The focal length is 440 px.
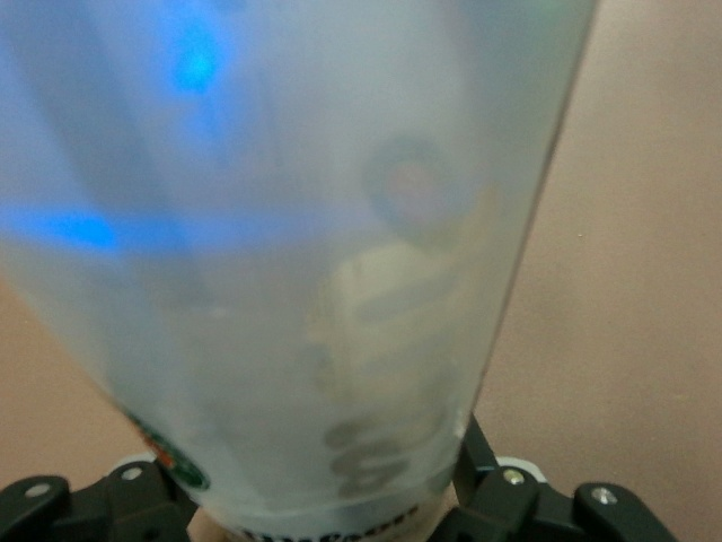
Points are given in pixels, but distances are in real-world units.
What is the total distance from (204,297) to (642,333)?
206 millimetres

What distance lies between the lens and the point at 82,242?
0.417ft

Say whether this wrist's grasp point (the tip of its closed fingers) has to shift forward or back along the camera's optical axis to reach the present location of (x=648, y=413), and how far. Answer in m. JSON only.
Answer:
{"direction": "forward", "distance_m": 0.021}

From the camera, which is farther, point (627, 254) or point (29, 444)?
point (627, 254)

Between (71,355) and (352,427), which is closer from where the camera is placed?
(352,427)

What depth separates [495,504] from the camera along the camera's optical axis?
3.92 inches

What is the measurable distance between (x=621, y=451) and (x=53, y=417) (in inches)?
9.48

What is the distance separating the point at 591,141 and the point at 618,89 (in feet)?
0.363

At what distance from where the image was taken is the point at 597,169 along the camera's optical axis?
315 mm

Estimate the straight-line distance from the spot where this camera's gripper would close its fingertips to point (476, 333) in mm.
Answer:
87

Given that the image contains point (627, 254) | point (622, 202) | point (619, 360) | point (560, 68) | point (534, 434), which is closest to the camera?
point (534, 434)

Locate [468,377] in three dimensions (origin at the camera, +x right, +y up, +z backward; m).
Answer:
(0.048, -0.047, -0.202)

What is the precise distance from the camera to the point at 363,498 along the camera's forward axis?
115mm

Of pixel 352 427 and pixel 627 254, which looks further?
pixel 627 254

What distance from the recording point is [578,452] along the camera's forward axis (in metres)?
0.175

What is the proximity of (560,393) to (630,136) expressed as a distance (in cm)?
25.7

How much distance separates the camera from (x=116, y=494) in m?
0.102

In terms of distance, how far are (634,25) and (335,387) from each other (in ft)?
2.056

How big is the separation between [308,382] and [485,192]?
0.125 m

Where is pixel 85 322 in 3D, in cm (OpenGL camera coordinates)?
(-8.6, -1.4, -13.3)

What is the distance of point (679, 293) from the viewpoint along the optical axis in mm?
232

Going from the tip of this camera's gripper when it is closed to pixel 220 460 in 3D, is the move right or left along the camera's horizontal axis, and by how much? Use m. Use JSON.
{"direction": "left", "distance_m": 0.027}

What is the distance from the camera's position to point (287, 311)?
121 millimetres

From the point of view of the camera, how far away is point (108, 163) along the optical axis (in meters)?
0.121

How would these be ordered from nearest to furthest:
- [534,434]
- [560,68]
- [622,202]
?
[534,434] → [622,202] → [560,68]

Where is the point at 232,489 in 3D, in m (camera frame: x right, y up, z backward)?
(-0.034, -0.056, -0.113)

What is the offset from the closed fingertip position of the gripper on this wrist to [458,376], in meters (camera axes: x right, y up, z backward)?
(0.049, 0.020, -0.018)
